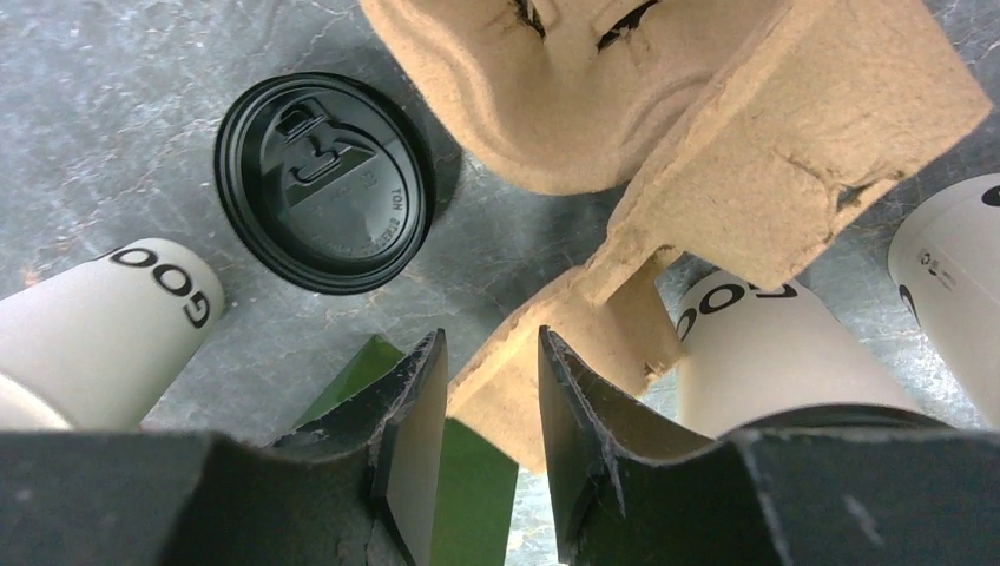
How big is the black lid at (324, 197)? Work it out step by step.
True size ~ 9.3 cm
Endpoints: (324, 73), (324, 291)
Size in pixels = 291 - 73 = 218 px
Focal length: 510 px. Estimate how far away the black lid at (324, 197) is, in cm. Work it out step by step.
Distance from the camera = focal length * true size / size in pixels = 510 * 9.3 / 218 = 21.8 cm
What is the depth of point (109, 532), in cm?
3.0
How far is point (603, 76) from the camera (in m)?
0.156
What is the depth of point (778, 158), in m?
0.121
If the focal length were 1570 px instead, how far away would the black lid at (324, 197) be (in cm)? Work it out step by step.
Distance from the camera = focal length * true size / size in pixels = 1570 * 9.3 / 218 = 67.0 cm
